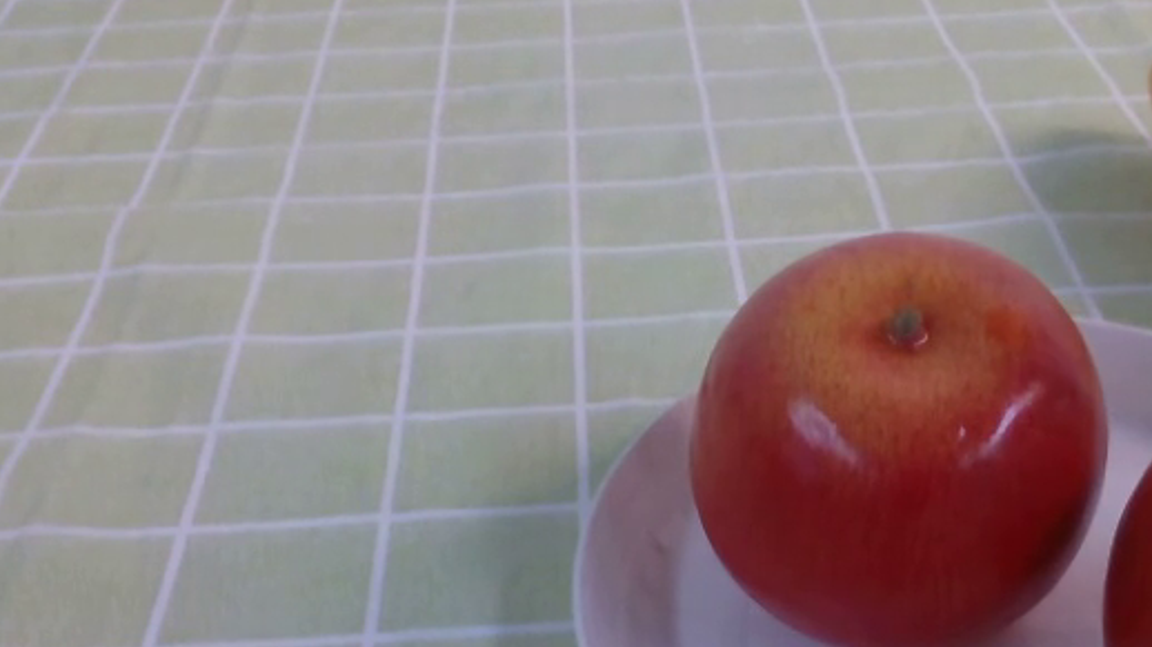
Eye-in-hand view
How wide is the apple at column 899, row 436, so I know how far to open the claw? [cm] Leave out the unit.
7.6
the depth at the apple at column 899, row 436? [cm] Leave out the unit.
23.2
